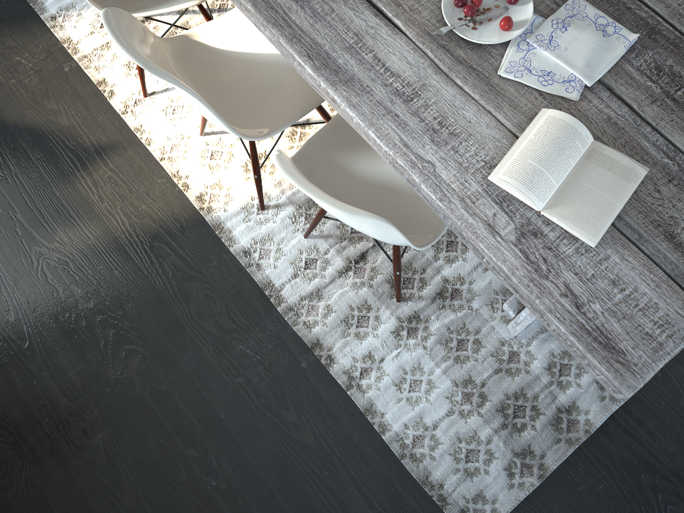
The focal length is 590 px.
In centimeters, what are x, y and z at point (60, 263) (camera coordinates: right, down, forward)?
(-98, 2, 206)

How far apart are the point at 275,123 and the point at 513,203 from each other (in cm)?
78

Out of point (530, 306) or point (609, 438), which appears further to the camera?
point (609, 438)

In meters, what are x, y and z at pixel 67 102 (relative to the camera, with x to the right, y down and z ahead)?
(-1.05, -0.59, 2.27)

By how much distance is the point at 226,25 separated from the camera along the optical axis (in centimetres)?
182

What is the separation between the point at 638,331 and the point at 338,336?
0.99m

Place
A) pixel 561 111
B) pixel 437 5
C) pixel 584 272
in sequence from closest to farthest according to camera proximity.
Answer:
pixel 584 272 → pixel 561 111 → pixel 437 5

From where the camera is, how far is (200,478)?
1810mm

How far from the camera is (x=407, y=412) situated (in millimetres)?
1836

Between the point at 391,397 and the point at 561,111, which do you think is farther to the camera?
the point at 391,397

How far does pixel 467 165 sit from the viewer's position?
1.24 m

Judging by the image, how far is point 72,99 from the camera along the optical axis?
2271mm

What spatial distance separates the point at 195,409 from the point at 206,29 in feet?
3.88

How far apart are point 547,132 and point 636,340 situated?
443 mm

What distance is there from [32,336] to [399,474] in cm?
128

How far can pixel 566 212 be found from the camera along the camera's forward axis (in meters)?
1.17

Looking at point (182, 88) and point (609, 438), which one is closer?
point (182, 88)

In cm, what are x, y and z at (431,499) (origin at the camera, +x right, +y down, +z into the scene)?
(26, 72, 176)

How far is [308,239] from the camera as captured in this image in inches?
80.3

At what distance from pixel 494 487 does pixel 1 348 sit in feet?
5.40

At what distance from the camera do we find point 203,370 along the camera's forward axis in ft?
6.29

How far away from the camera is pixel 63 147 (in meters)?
2.21

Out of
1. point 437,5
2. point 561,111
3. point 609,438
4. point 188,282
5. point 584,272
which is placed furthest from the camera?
point 188,282
